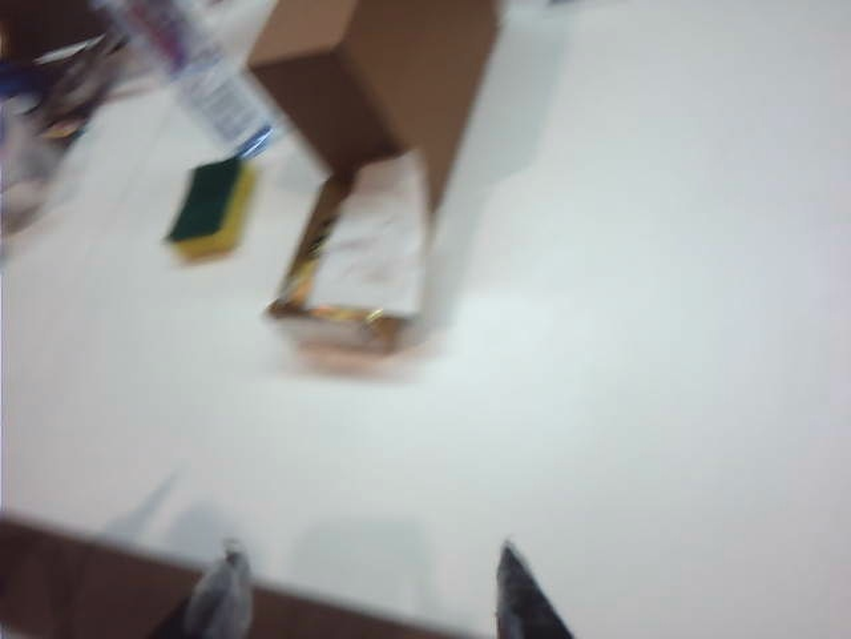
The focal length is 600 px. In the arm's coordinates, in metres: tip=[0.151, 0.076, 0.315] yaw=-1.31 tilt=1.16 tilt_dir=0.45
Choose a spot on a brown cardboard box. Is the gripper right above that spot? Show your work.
Brown cardboard box: pixel (376, 79)
Spot straight below the gripper: below the image
Gap right in the image ≈ -0.107 m
Gap up in the image ≈ 0.364 m
Image right, in the arm's axes = (cos(yaw), sin(yaw)) = (cos(-1.31), sin(-1.31)) = (0.258, -0.966)
Image up, in the arm's axes = (-sin(yaw), cos(yaw)) = (0.966, 0.258)
Move = gap right × image right + gap up × image up = -0.107 × (0.258, -0.966) + 0.364 × (0.966, 0.258) = (0.324, 0.197) m
Goal = tip + move = (0.151, 0.076) + (0.324, 0.197) = (0.475, 0.273) m
Distance to move = √(0.324² + 0.197²) = 0.379 m
Lined up (within 0.02 m)? 0.379 ≥ 0.02, so no
